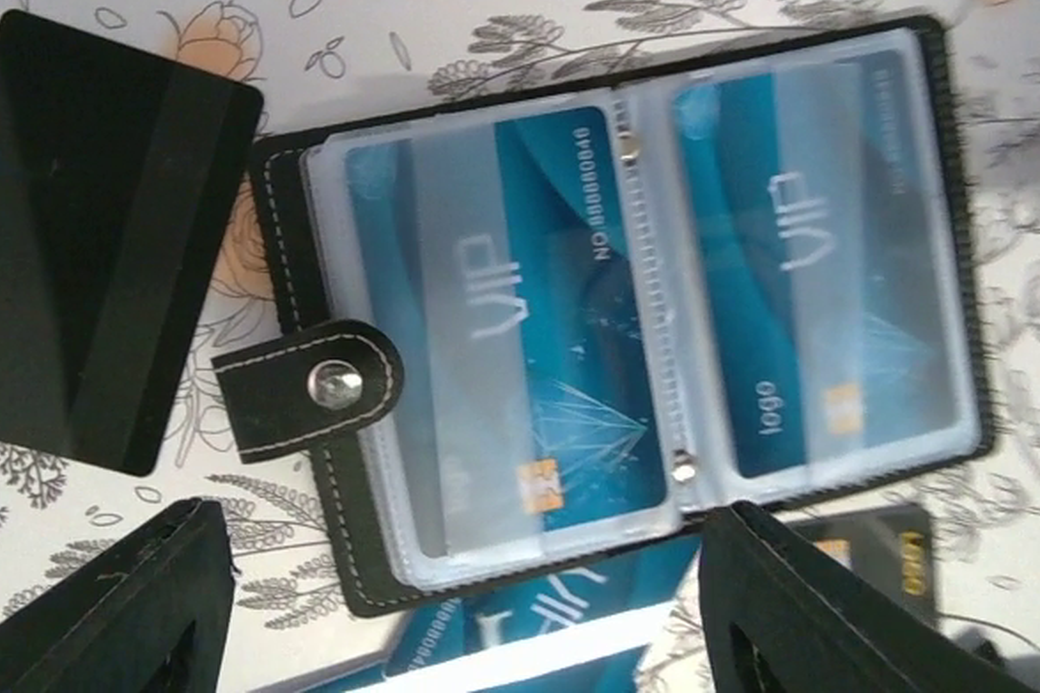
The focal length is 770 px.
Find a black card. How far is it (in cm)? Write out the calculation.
Location: (73, 241)
Edges: (21, 446), (136, 49)
Span in the image = √((136 - 21)² + (446 - 49)²) = 413 px
True span ≈ 8.5 cm
Depth = focal length · true span / span in the image = 770 · 8.5 / 413 = 15.8 cm
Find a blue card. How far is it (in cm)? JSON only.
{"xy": [534, 630], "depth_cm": 17.3}
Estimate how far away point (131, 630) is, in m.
0.073
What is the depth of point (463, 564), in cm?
15.9
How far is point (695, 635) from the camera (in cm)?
18.0
